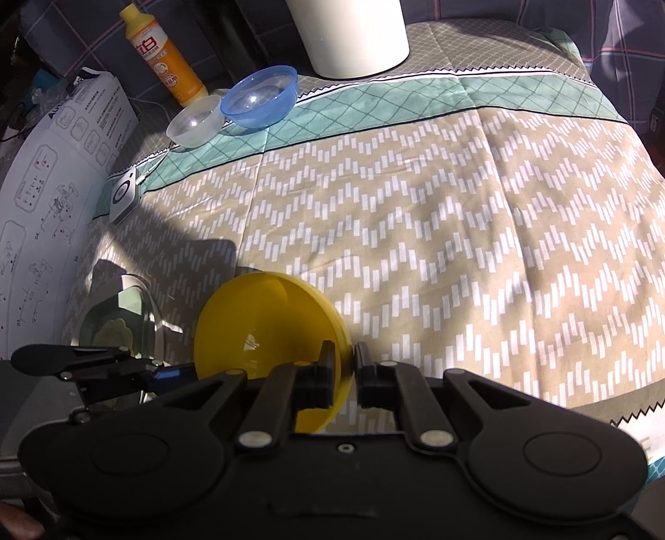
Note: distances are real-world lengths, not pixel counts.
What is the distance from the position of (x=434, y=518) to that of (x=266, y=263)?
24.1 cm

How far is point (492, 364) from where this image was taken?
7.02 inches

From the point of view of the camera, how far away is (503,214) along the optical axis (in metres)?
0.216

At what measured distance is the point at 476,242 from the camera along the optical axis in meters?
0.211

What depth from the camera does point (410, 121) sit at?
0.946 feet

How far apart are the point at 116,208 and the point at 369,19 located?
0.432 meters

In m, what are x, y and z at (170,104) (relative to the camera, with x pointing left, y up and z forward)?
(0.351, 0.341, 0.480)

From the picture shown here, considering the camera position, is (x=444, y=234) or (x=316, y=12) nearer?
(x=444, y=234)

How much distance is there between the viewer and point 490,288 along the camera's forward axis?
0.639ft

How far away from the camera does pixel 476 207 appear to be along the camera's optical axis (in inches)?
8.83

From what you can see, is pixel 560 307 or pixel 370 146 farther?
pixel 370 146

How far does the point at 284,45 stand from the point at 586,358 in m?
0.601

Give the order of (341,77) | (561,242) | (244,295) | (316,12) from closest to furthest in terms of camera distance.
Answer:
(244,295), (561,242), (316,12), (341,77)

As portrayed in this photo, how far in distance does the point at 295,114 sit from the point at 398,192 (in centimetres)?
18.4

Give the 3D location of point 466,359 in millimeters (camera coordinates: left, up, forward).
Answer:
(-77, -54, 180)

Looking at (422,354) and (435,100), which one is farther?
(435,100)

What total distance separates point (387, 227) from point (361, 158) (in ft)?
0.283

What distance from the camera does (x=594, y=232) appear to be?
0.190m

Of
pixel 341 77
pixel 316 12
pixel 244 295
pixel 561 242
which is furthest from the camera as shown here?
pixel 341 77

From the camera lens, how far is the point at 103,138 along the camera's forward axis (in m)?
0.411

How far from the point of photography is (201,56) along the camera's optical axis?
1.389 ft

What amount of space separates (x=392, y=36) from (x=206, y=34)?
0.276 m

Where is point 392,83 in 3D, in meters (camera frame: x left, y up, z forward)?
(-0.058, 0.227, 0.317)
